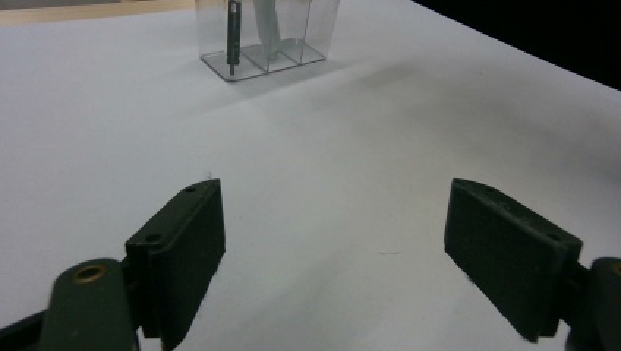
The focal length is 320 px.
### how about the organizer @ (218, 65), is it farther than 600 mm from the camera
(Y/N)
N

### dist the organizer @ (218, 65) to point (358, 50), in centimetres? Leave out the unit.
18.3

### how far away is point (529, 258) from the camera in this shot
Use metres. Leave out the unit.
0.070

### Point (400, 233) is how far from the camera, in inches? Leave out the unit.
7.8

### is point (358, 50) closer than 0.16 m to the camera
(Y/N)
N

